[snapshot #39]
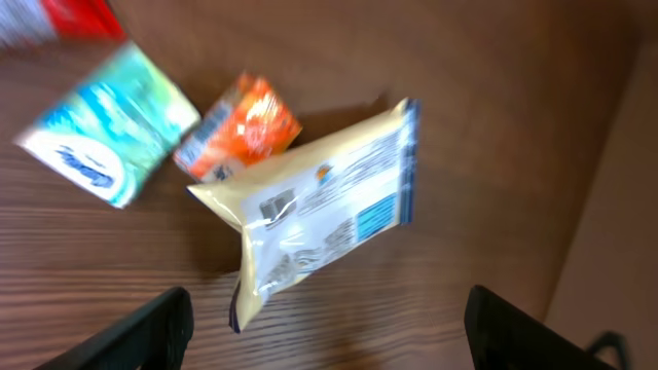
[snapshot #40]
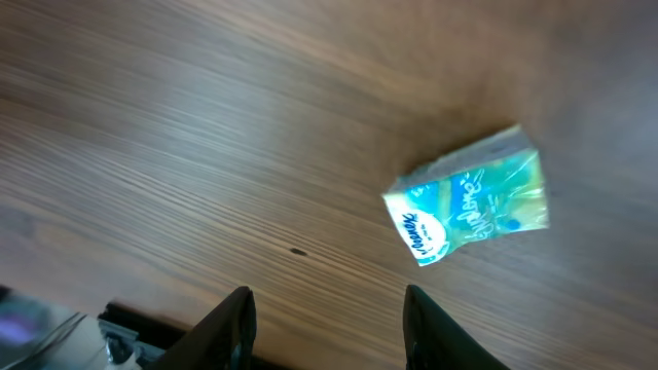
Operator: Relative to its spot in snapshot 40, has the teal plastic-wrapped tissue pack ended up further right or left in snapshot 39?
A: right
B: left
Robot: B
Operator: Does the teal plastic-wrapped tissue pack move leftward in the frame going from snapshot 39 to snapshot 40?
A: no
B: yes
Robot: A
